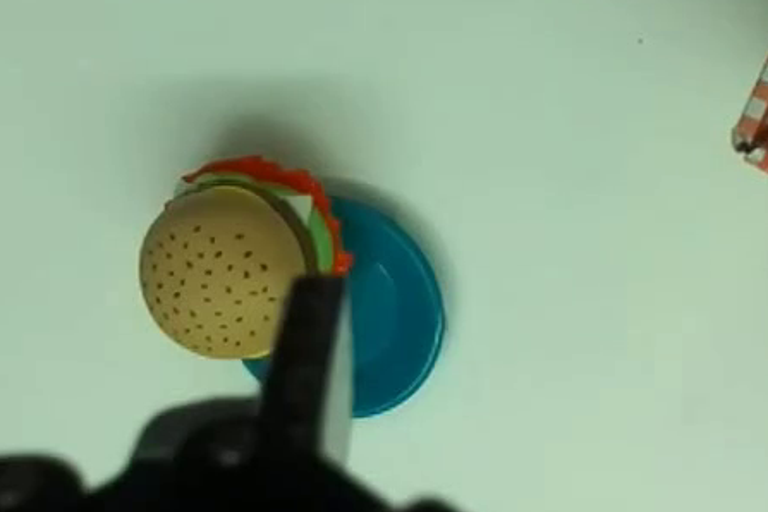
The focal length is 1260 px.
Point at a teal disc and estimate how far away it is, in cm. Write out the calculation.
Pixel: (397, 320)
Edge pixels: (384, 207), (403, 402)
Size in the image = √((403 − 384)² + (402 − 207)²) = 196 px
Real size ≈ 8.5 cm
Distance from the camera = focal length × real size / size in the image = 1260 × 8.5 / 196 = 54.6 cm
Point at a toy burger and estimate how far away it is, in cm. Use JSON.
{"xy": [220, 270], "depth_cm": 47.2}
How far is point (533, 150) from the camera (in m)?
0.50
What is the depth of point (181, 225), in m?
0.47
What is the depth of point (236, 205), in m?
0.47
